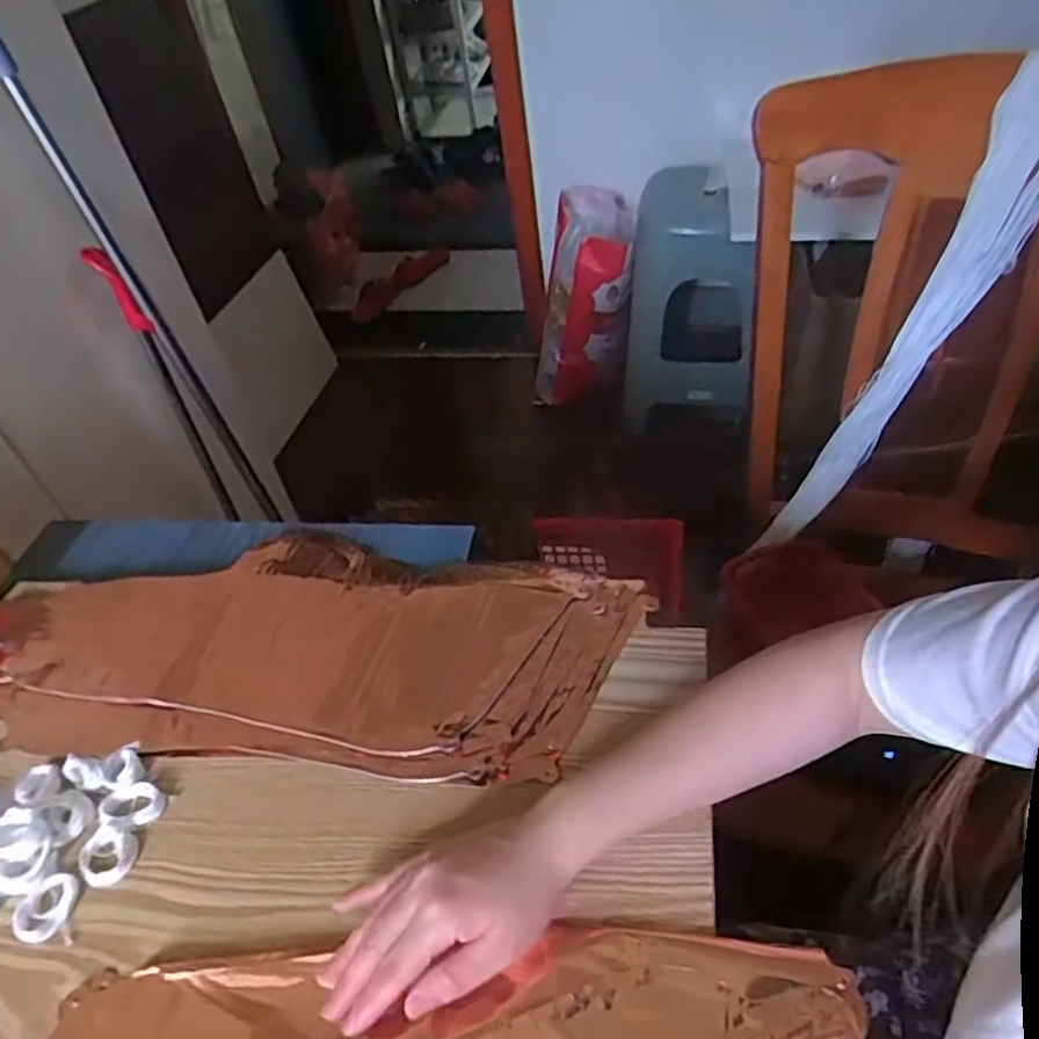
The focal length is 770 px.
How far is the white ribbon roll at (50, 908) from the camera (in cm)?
43.6
